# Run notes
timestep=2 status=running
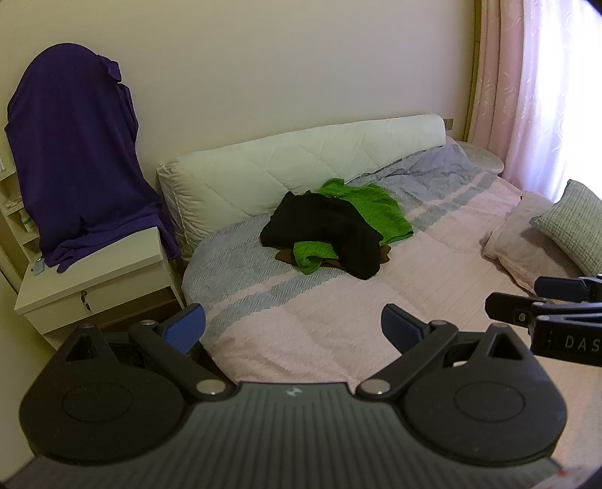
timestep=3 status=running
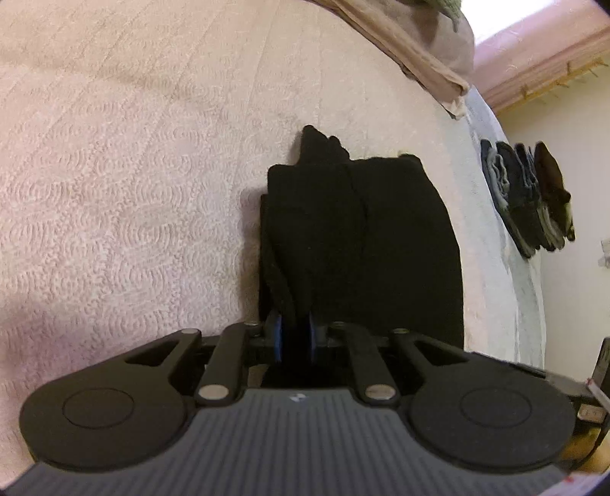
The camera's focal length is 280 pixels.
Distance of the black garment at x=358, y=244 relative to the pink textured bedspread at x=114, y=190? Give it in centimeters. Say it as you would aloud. Sixteen centimetres
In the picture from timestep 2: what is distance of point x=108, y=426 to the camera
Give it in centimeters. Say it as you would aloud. Four centimetres
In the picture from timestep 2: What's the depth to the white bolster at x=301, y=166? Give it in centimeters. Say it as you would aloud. One hundred one centimetres
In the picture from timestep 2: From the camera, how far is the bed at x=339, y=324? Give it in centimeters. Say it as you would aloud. Sixty-seven centimetres
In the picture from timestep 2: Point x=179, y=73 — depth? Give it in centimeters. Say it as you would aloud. Seventy-two centimetres
